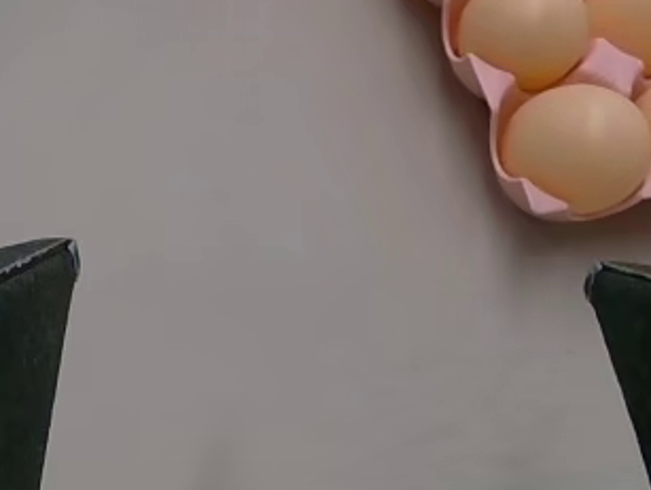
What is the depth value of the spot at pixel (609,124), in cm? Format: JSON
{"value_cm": 24.0}
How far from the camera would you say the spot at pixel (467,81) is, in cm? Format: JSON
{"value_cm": 27.8}
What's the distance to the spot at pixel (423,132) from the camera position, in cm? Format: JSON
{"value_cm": 28.4}
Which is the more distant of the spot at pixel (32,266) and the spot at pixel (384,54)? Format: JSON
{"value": "spot at pixel (384,54)"}
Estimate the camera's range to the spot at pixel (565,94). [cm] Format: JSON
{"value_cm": 25.0}
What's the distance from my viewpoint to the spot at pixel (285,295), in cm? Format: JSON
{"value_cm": 23.6}
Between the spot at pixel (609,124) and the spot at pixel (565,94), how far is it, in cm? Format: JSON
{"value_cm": 1.7}
